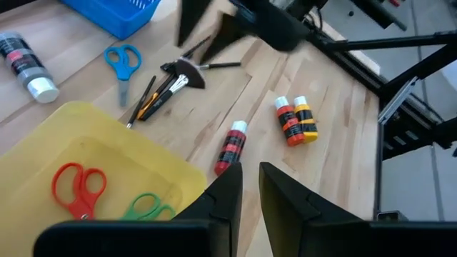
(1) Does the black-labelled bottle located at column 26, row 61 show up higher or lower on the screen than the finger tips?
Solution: The black-labelled bottle located at column 26, row 61 is higher in the image.
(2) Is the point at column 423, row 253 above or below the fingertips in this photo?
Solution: The point at column 423, row 253 appears below the fingertips in the photo.
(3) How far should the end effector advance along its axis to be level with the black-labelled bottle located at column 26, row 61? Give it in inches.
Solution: Approximately 8.1 inches.
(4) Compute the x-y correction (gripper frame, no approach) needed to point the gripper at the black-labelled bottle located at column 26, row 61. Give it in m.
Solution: Go 0.270 metres to the left and 0.039 metres up.
